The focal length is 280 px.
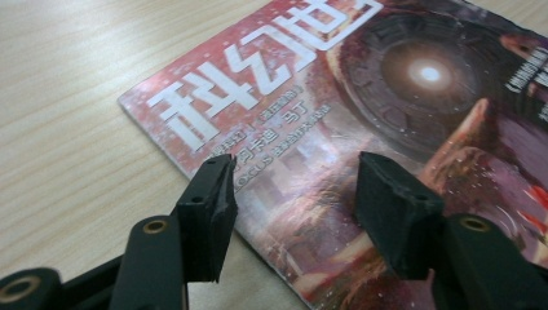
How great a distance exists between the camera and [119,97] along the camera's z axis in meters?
0.151

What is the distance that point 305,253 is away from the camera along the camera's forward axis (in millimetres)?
100

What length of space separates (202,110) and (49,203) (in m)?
0.078

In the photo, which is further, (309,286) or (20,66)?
(20,66)

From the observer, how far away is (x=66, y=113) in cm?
14.6

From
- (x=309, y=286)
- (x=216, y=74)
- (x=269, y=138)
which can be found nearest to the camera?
(x=309, y=286)

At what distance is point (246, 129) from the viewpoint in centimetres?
13.4

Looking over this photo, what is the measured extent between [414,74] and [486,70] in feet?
0.110

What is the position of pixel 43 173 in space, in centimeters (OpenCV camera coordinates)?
(-10.6, 0.8, 12.8)

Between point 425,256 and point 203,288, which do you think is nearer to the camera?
point 425,256

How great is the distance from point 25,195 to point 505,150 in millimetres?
197

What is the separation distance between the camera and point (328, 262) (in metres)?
0.087

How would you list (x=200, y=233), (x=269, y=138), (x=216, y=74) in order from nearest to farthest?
(x=200, y=233) → (x=269, y=138) → (x=216, y=74)

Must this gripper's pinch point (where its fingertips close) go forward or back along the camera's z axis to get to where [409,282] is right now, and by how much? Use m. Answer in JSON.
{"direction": "back", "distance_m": 0.032}

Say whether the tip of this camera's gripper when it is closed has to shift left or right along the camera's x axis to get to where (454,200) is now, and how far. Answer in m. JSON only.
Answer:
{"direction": "right", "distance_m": 0.051}

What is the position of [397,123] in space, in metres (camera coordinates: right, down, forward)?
(0.050, -0.013, 0.114)

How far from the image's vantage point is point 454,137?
0.353 ft

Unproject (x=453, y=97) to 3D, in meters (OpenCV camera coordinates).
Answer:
(0.079, -0.025, 0.122)

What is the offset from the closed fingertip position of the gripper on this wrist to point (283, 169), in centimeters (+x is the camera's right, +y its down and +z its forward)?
(-0.6, -0.2, -0.5)

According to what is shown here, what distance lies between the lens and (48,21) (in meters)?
0.187

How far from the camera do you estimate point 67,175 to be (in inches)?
4.98

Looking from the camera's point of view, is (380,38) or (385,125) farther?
(380,38)

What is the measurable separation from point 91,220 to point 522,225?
0.158m

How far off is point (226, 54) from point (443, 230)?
0.140 m

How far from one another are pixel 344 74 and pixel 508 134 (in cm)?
7.3

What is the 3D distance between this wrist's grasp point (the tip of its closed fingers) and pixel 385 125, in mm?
41

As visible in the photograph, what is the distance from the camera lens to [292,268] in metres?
0.101
